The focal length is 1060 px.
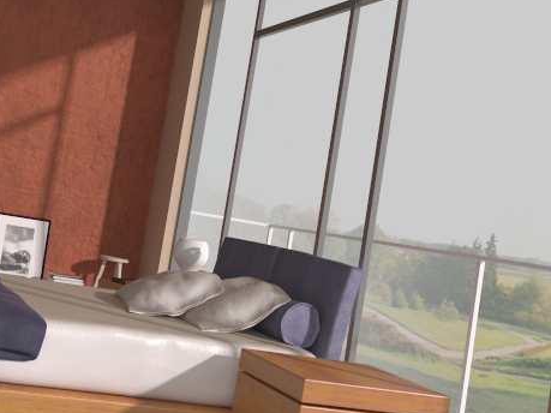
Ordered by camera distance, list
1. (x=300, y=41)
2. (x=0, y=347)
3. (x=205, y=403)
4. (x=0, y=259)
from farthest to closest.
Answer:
(x=300, y=41) → (x=0, y=259) → (x=205, y=403) → (x=0, y=347)

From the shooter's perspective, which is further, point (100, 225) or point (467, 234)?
point (467, 234)

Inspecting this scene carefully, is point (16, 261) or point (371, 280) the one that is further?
point (371, 280)

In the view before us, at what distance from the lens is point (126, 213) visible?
8.88 metres

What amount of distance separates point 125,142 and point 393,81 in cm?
383

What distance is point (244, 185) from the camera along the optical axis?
86.1ft

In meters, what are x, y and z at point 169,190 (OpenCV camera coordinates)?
(-0.84, -0.13, 8.47)

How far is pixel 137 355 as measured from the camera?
416 cm

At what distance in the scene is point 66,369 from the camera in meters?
4.06

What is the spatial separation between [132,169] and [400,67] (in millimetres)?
17160

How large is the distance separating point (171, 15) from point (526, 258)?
16702 mm

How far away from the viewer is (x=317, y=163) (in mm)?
25710

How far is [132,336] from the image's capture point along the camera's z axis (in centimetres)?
415

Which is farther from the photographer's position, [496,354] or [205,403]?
[496,354]

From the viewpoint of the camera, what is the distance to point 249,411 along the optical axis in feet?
13.3

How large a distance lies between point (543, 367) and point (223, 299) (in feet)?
66.4

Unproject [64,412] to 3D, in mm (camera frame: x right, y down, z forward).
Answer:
(-787, 763, 4000)

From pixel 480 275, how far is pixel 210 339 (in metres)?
2.06

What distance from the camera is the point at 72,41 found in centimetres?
866

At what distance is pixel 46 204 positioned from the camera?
8635 mm

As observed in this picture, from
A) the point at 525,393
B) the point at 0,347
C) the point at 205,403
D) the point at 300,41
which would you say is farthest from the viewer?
the point at 300,41

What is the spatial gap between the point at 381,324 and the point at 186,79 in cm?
1715

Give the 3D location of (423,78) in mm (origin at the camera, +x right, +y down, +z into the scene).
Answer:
(3458, -3005, 25085)
